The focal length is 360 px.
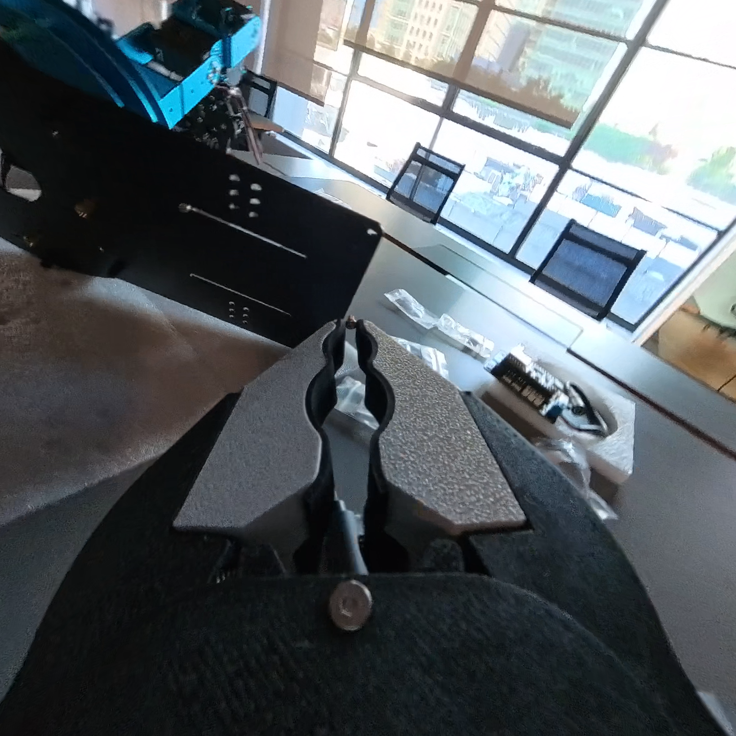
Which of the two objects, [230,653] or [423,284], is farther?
[423,284]

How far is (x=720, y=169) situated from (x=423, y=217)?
198.5 centimetres

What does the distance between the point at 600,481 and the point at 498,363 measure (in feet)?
0.373

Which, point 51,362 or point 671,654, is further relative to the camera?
point 51,362

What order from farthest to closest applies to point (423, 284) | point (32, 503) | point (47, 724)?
point (423, 284) → point (32, 503) → point (47, 724)

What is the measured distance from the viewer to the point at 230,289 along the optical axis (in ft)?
0.745

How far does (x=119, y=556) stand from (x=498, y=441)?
0.246ft

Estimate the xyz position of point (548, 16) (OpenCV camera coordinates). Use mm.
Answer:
(1354, -2662, 2663)

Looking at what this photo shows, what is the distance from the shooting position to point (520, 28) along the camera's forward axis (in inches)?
109.71

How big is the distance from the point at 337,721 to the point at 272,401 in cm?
6.2

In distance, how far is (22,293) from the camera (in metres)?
0.217

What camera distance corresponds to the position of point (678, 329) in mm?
2500

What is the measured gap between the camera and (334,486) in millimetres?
197

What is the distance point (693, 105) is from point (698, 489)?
338.0cm

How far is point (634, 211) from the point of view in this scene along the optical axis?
2.802m

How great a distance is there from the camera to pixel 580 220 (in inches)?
118.95

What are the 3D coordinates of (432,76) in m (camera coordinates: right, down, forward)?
(0.597, -2.733, 3.279)

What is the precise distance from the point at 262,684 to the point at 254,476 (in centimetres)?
3.5

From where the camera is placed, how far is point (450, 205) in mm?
3601

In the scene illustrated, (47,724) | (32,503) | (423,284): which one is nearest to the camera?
(47,724)

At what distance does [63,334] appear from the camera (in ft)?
0.676

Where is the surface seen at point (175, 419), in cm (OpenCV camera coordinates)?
(-10.3, 2.7, 19.1)

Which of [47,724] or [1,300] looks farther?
[1,300]
